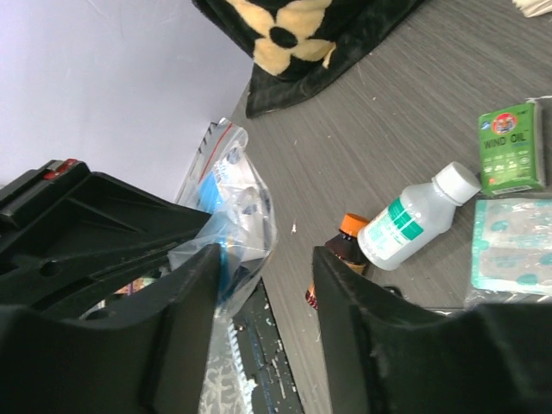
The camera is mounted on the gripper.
[INFO] the green Wind Oil box seen at column 511, row 148 depth value (m): 0.229
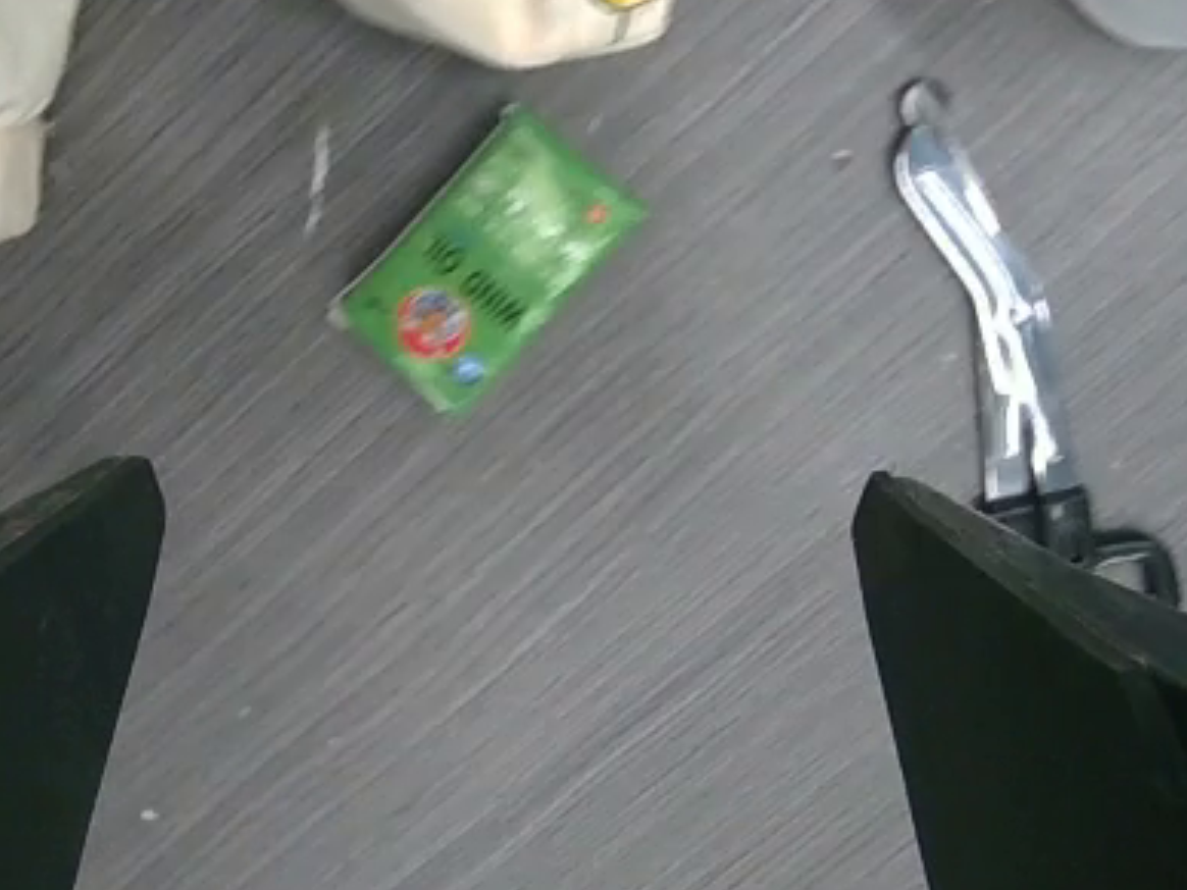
[INFO] the green sachet seen at column 484, row 264 depth value (m): 0.245
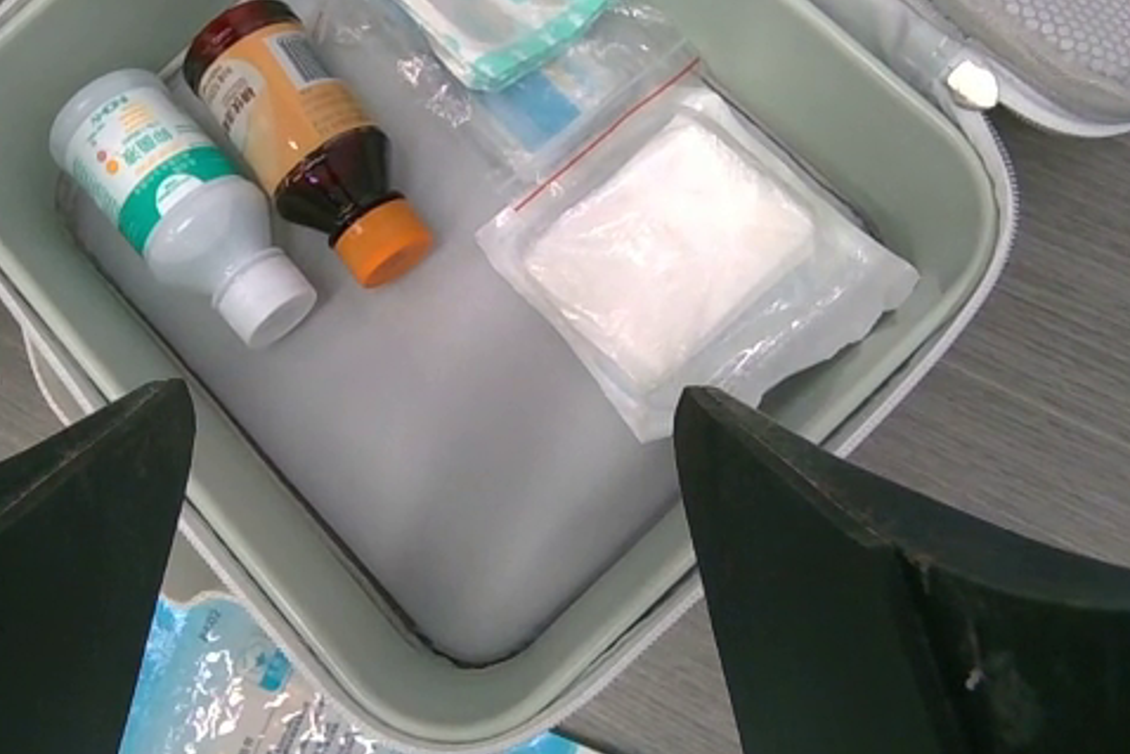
[INFO] the white pouch seen at column 693, row 268 depth value (m): 0.295
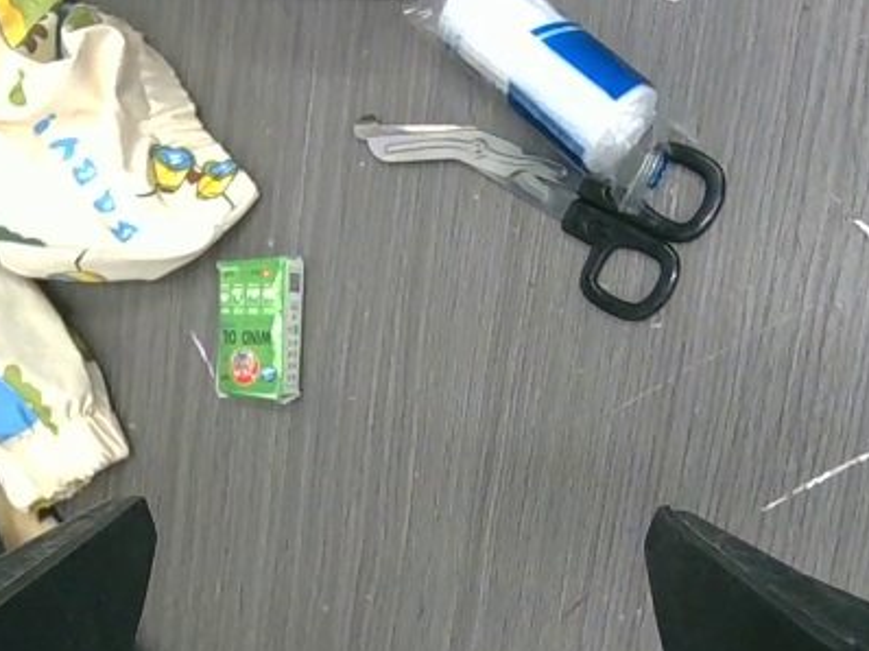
[INFO] the white-and-blue roll seen at column 551, row 73 depth value (m): 0.284
